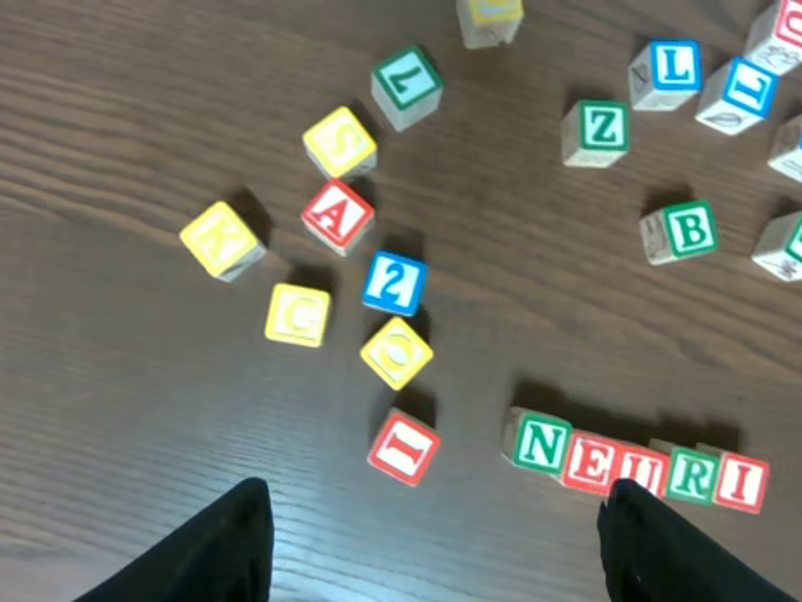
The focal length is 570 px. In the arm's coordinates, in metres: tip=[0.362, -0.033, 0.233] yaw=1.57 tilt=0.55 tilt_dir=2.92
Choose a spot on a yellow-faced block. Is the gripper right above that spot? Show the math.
Yellow-faced block: pixel (396, 353)
Where the gripper would land: (377, 401)
Gap right in the picture ≈ 0.009 m
Gap up in the picture ≈ 0.029 m
Picture right, in the arm's axes = (cos(yaw), sin(yaw)) = (cos(1.57), sin(1.57)) = (0.001, 1.000)
Picture up, in the arm's axes = (-sin(yaw), cos(yaw)) = (-1.000, 0.001)
Move = gap right * picture right + gap up * picture up = 0.009 * (0.001, 1.000) + 0.029 * (-1.000, 0.001) = (-0.029, 0.009) m
New position = tip + move = (0.362, -0.033) + (-0.029, 0.009) = (0.333, -0.024) m
Length of the move = sqrt((-0.029)^2 + 0.009^2) = 0.030 m
Lined up (within 0.02 m)? 0.030 >= 0.02, so no
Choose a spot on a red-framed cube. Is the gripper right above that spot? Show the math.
Red-framed cube: pixel (407, 441)
Where the gripper would land: (377, 401)
Gap right in the picture ≈ 0.015 m
Gap up in the picture ≈ -0.019 m
Picture right, in the arm's axes = (cos(yaw), sin(yaw)) = (cos(1.57), sin(1.57)) = (0.001, 1.000)
Picture up, in the arm's axes = (-sin(yaw), cos(yaw)) = (-1.000, 0.001)
Move = gap right * picture right + gap up * picture up = 0.015 * (0.001, 1.000) + (-0.019) * (-1.000, 0.001) = (0.019, 0.015) m
New position = tip + move = (0.362, -0.033) + (0.019, 0.015) = (0.381, -0.018) m
Length of the move = sqrt(0.019^2 + 0.015^2) = 0.024 m
Lined up (within 0.02 m)? 0.024 >= 0.02, so no
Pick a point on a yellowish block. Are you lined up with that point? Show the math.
Yellowish block: pixel (342, 148)
Where the gripper would land: (377, 401)
Gap right in the picture ≈ -0.022 m
Gap up in the picture ≈ 0.140 m
Picture right, in the arm's axes = (cos(yaw), sin(yaw)) = (cos(1.57), sin(1.57)) = (0.001, 1.000)
Picture up, in the arm's axes = (-sin(yaw), cos(yaw)) = (-1.000, 0.001)
Move = gap right * picture right + gap up * picture up = -0.022 * (0.001, 1.000) + 0.140 * (-1.000, 0.001) = (-0.140, -0.022) m
New position = tip + move = (0.362, -0.033) + (-0.140, -0.022) = (0.222, -0.055) m
Length of the move = sqrt((-0.140)^2 + (-0.022)^2) = 0.142 m
Lined up (within 0.02 m)? 0.142 >= 0.02, so no
